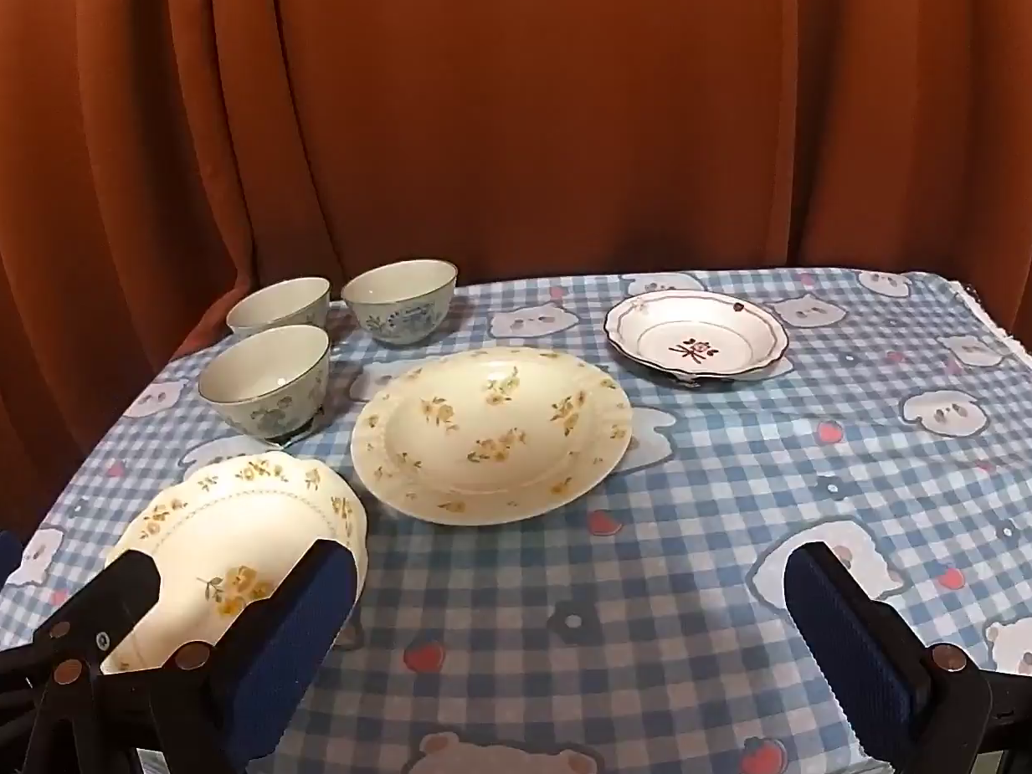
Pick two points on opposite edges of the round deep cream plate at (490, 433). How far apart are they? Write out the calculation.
Physical size ≈ 20.6 cm
Edges: (352, 458), (630, 413)
Size in pixels = √((630 - 352)² + (458 - 413)²) = 282 px
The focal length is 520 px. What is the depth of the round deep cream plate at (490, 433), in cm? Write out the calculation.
Depth = focal length · physical size / size in pixels = 520 · 20.6 / 282 = 38.0 cm
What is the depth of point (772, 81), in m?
0.51
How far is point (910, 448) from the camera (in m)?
0.39
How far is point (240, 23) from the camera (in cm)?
36.9
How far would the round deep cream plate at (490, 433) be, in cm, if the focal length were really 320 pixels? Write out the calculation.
Depth = focal length · physical size / size in pixels = 320 · 20.6 / 282 = 23.4 cm
